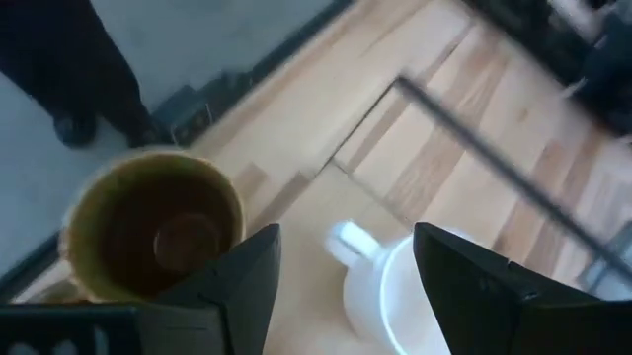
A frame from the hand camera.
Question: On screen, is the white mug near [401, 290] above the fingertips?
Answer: No

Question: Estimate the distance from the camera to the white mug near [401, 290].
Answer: 0.197 meters

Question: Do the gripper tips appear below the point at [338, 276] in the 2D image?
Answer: No

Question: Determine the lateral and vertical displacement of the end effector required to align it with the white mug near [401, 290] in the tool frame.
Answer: Right 0.041 meters, down 0.078 meters

